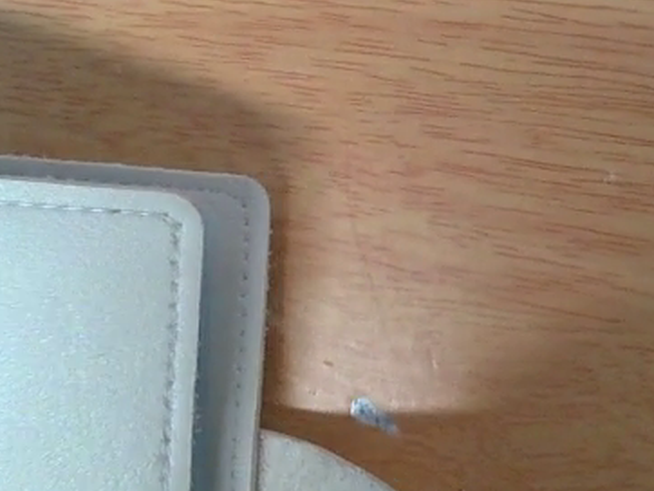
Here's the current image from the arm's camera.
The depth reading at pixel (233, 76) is 4.6 inches.
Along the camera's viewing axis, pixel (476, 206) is 4.1 inches out.
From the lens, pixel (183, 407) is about 3.9 inches away.
